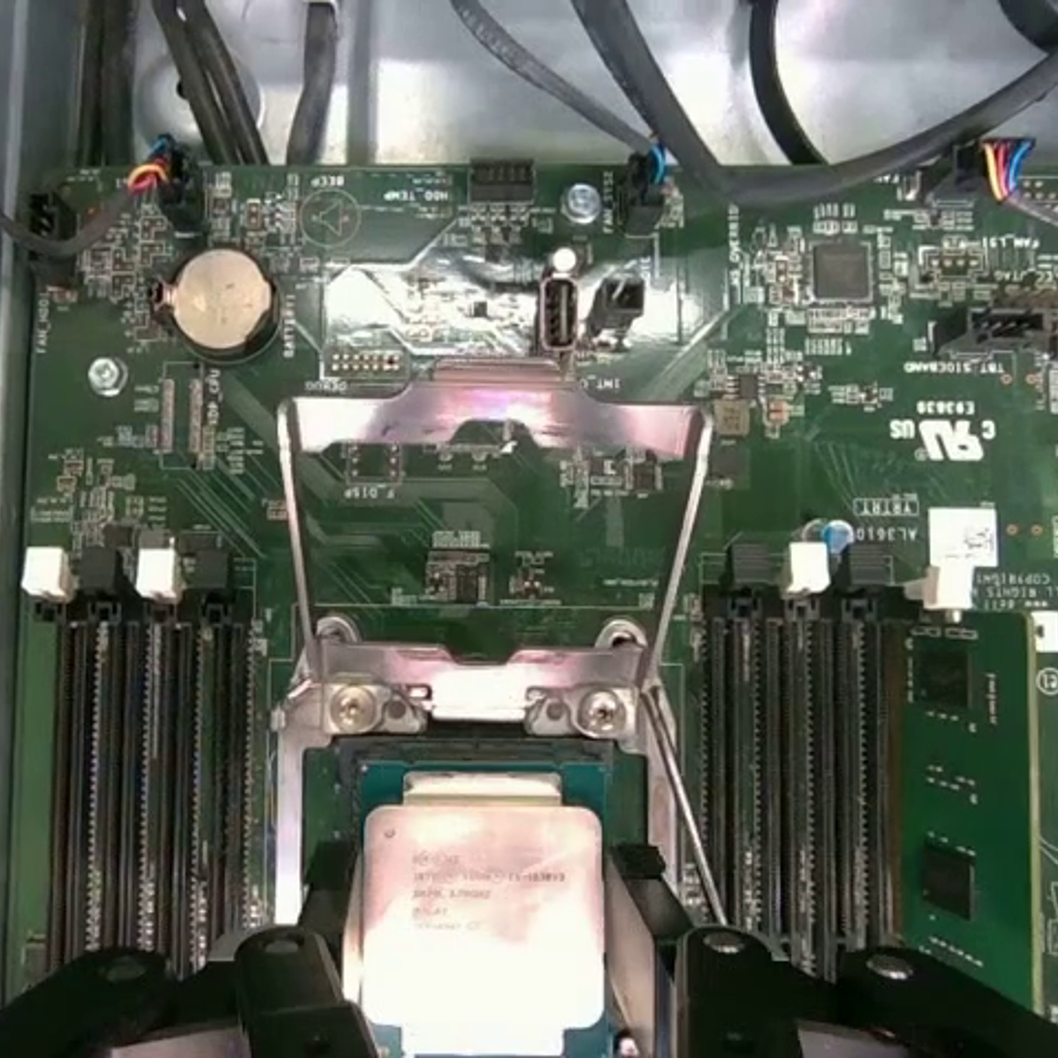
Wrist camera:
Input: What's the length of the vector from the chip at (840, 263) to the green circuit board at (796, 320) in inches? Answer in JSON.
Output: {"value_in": 0.6}
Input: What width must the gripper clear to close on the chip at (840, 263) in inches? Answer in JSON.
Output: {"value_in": 0.4}
